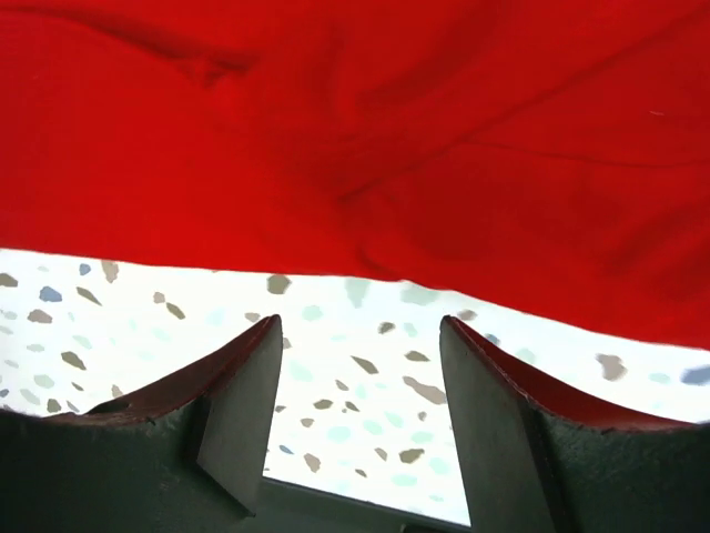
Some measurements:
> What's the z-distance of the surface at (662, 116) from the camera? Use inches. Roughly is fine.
6
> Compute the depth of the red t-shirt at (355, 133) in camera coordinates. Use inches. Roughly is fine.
7
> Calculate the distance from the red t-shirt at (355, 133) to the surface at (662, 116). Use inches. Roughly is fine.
5
